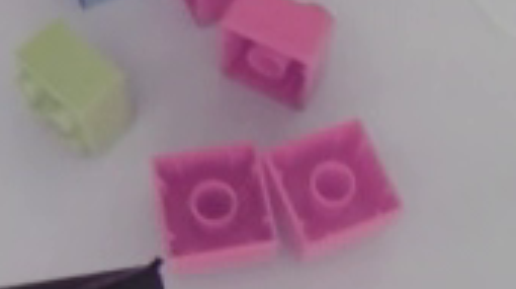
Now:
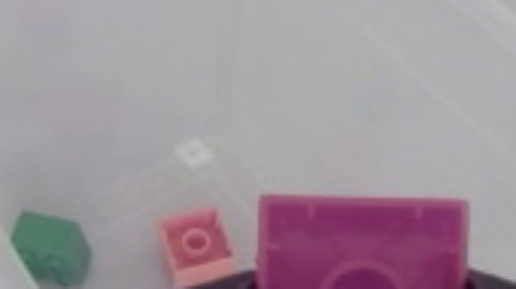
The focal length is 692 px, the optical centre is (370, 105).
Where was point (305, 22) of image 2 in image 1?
out of view
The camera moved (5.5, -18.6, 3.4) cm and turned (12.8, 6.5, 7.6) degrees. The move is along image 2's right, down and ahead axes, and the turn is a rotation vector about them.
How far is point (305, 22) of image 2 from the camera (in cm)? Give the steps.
In image 1: out of view, so can't triangulate
Depth by eye ~ 29.8 cm
